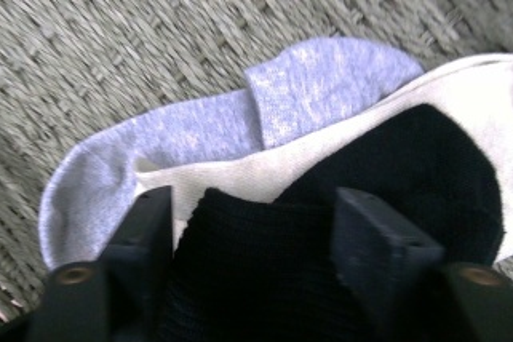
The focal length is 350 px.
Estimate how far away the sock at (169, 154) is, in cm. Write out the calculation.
Actual size ≈ 13.3 cm
Edges: (39, 227), (372, 43)
Apparent size = sqrt((372 - 39)^2 + (227 - 43)^2) = 380 px
Distance from the camera = focal length * actual size / apparent size = 350 * 13.3 / 380 = 12.2 cm
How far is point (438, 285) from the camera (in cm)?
6.2
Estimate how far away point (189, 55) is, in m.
0.137
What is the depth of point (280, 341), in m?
0.085
